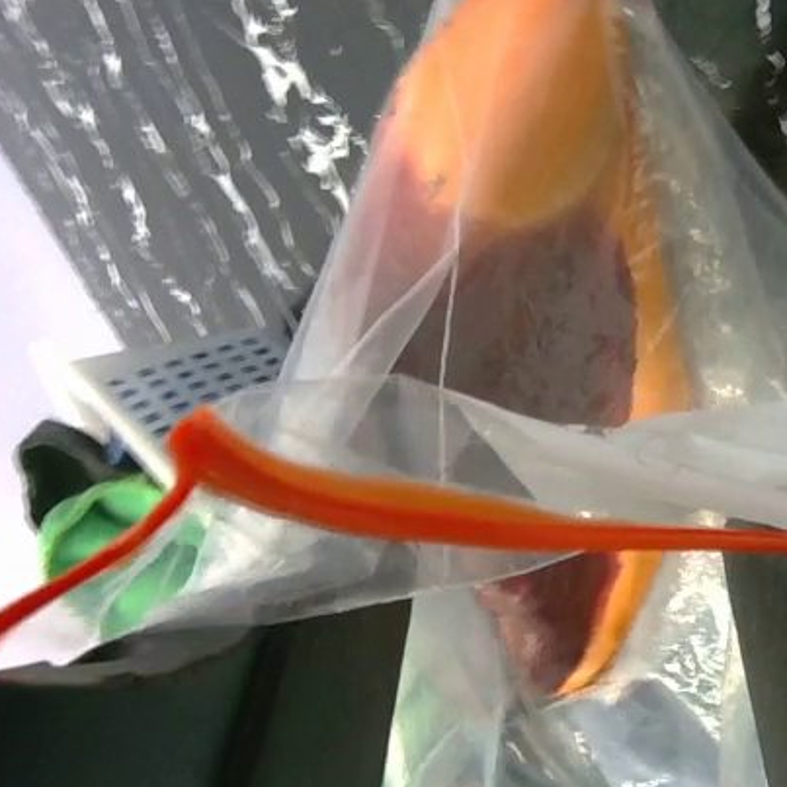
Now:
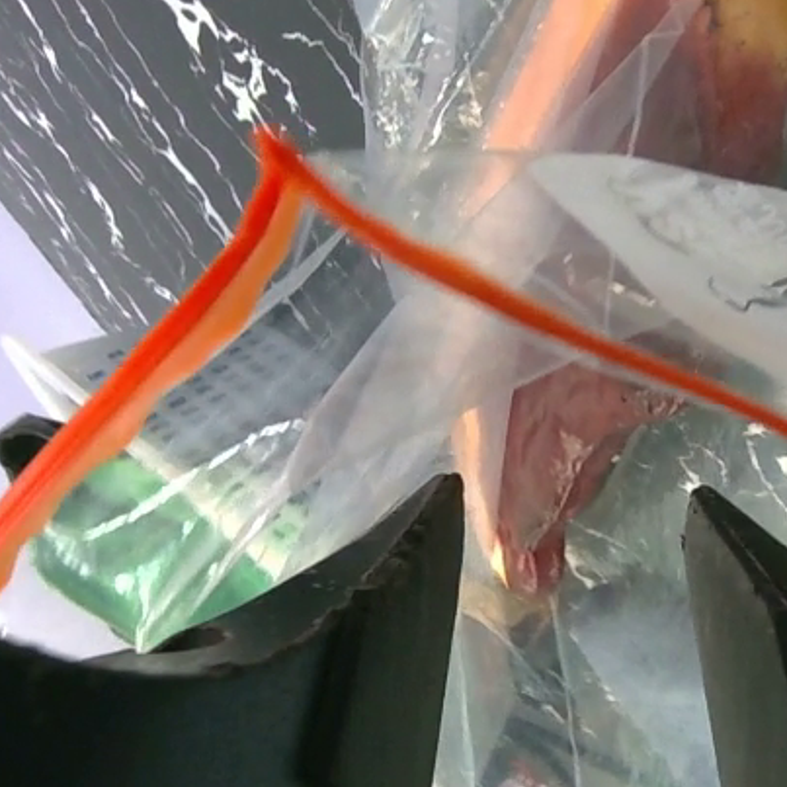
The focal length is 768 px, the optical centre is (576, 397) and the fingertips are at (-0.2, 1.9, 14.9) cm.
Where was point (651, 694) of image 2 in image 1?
[641, 767]
